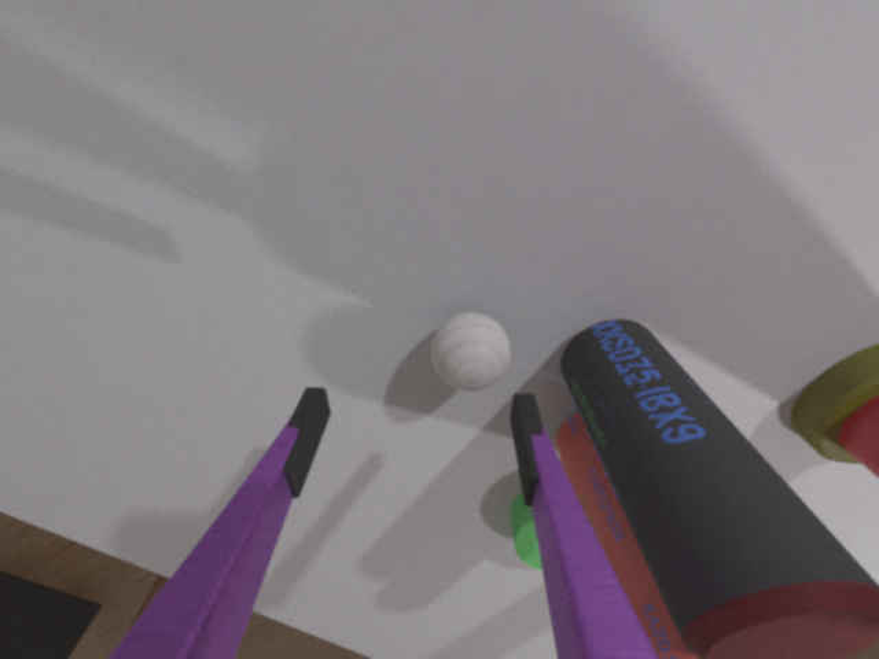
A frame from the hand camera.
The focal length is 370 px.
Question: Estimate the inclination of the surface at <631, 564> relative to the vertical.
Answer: 0 deg.

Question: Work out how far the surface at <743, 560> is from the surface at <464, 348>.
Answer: 11.2 centimeters.

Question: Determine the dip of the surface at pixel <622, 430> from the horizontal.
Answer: 90 deg.

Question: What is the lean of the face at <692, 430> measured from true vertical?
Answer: 0 deg.

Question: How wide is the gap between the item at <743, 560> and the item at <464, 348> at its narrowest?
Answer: 3.6 centimeters.

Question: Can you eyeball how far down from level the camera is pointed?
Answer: 57 deg.

